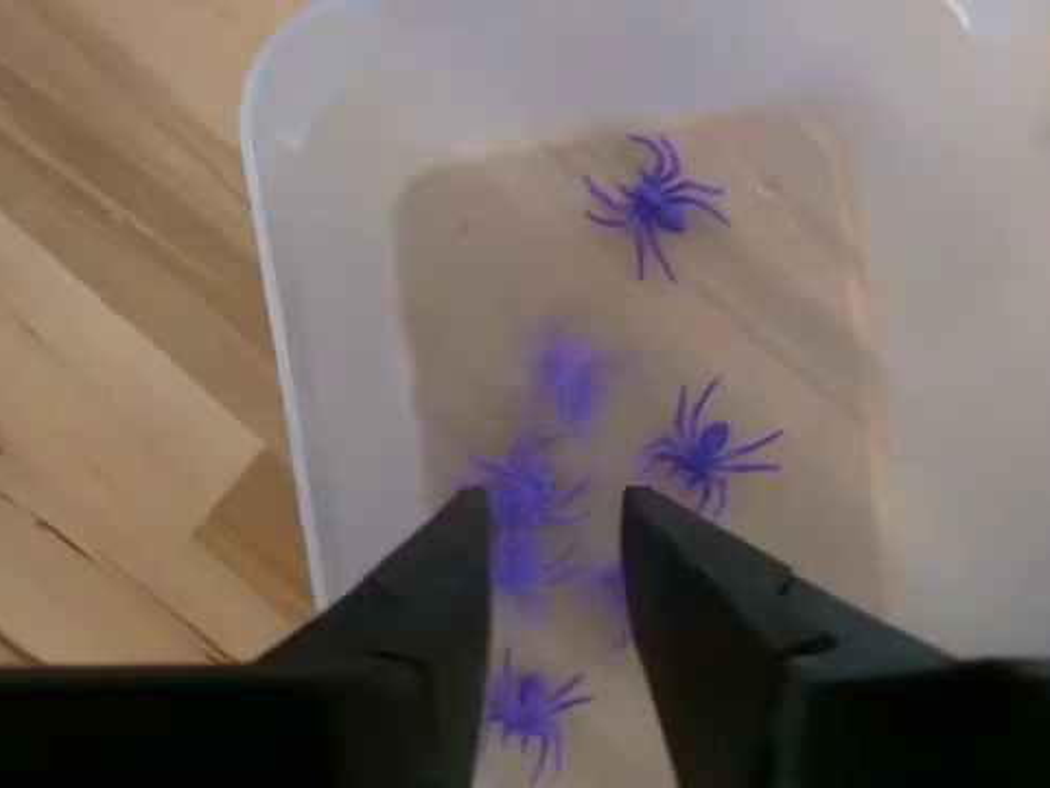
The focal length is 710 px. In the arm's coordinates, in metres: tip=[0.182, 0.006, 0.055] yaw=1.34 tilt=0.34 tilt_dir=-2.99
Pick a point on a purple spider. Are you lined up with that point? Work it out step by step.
Purple spider: at (532, 502)
Going straight down, the gripper lands at: (579, 457)
Gap right in the picture ≈ -0.012 m
Gap up in the picture ≈ -0.011 m
Picture right, in the arm's axes = (cos(yaw), sin(yaw)) = (cos(1.34), sin(1.34)) = (0.229, 0.973)
Picture up, in the arm's axes = (-sin(yaw), cos(yaw)) = (-0.973, 0.229)
Move = gap right × picture right + gap up × picture up = -0.012 × (0.229, 0.973) + (-0.011) × (-0.973, 0.229) = (0.008, -0.014) m
Goal = tip + move = (0.182, 0.006) + (0.008, -0.014) = (0.190, -0.008) m
Length of the move = √(0.008² + (-0.014)²) = 0.016 m
Lined up (within 0.02 m)? 0.016 < 0.02, so yes
